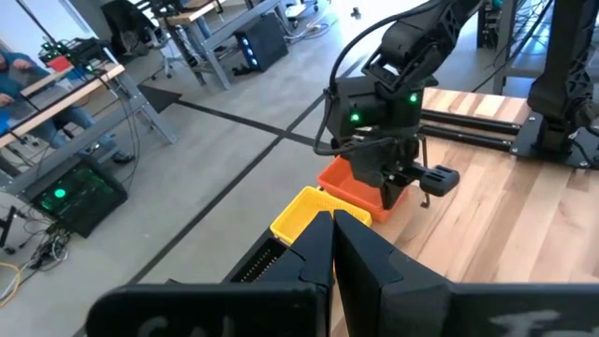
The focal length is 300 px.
Q1. Looking at this photo, what's the depth of the point at (288,184) in feet? Format: JSON
A1. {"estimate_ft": 6.9}

Q2. Am I right that the point at (140,225) is closer to the camera than the point at (215,121), or not? Format: JSON
A2. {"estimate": true}

Q3. Camera distance of the point at (152,186) in feet? Format: JSON
A3. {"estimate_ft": 8.8}

Q4. Would you say the point at (291,168) lies more than 10 feet from where the camera is? Format: JSON
A4. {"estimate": false}

Q5. I need to know: is the point at (216,241) over 4 feet from the camera? Format: JSON
A5. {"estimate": true}

Q6. what depth is the point at (10,187) at
(Unit: feet) Format: JSON
A6. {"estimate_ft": 7.7}

Q7. Determine the distance from the point at (140,225) to the point at (216,241). (Unit: feet) Format: JSON
A7. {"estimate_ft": 2.7}

